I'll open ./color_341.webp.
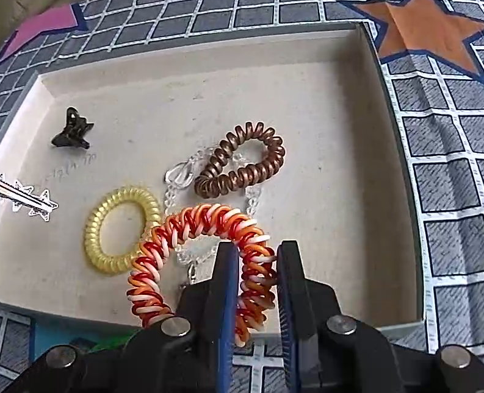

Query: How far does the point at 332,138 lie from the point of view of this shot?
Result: About 9.2 in.
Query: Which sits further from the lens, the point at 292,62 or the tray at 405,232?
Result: The point at 292,62.
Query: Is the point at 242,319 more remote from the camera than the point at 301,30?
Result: No.
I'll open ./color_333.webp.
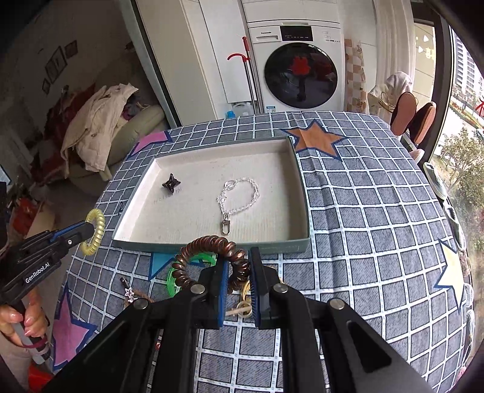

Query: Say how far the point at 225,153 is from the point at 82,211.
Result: About 67.1 in.
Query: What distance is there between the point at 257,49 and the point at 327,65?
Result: About 18.0 in.
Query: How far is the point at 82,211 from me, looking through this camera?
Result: About 51.1 in.
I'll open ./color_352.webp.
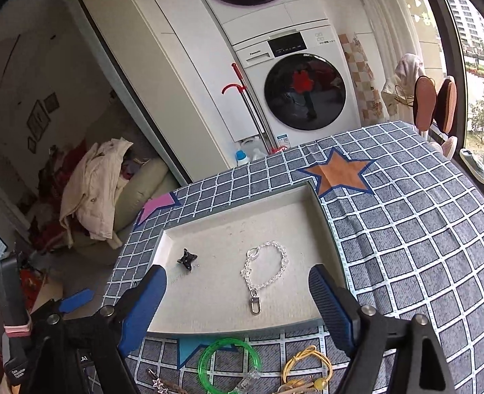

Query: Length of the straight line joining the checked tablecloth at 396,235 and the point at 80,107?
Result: About 109.3 in.
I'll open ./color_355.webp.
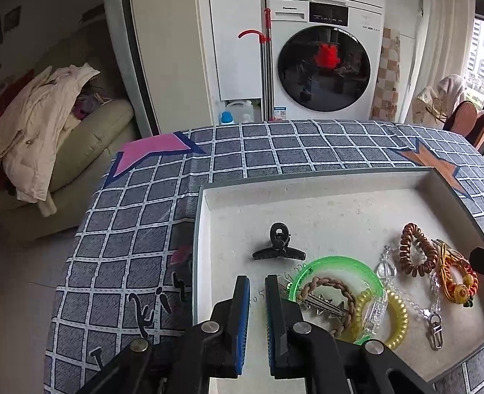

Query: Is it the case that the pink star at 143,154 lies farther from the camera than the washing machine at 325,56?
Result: No.
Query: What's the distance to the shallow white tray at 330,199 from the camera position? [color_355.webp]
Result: About 9.4 in.
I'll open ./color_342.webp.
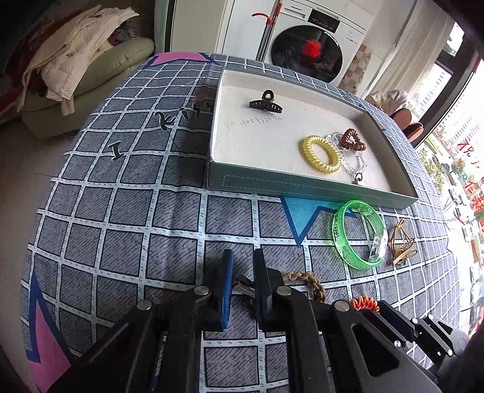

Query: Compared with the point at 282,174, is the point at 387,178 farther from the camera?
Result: Yes.
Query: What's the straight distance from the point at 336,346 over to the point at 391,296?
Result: About 6.5 in.
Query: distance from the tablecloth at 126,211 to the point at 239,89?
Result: About 9.5 in.
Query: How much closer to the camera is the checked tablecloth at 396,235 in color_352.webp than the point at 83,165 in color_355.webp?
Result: 18.3 in.
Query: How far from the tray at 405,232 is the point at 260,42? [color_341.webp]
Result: About 6.9 in.
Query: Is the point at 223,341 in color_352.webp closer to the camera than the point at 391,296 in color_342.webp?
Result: No.
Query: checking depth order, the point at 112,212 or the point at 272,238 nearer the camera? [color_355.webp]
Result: The point at 272,238.
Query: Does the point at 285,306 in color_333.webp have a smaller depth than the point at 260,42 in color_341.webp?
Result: Yes.
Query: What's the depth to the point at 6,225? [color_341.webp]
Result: About 9.9 in.
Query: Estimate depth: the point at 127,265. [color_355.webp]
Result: About 8.2 in.
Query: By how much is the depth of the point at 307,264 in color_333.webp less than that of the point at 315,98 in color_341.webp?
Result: 2.0 in.
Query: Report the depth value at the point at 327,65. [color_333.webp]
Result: About 32.6 in.
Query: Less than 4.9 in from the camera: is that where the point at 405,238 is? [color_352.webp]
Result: No.
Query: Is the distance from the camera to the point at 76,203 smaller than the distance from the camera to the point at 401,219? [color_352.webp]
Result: No.
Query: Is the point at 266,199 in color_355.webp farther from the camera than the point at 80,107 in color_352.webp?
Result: No.
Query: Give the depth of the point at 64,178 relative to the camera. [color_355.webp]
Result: About 27.2 in.
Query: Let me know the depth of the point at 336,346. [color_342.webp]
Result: About 2.0 in.
